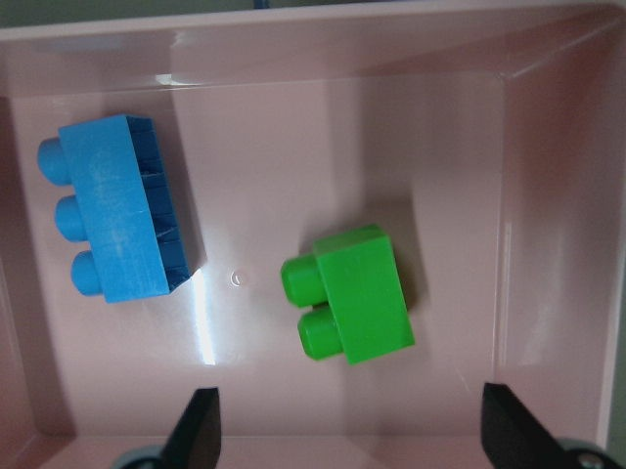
Prompt: Does the blue block at (120, 210) sit sideways between the green block at (348, 278) and the image's right edge?
Response: No.

Prompt: To guide a person at the camera from the blue block at (120, 210) to the green block at (348, 278), do I say go right or left?
Response: Right.

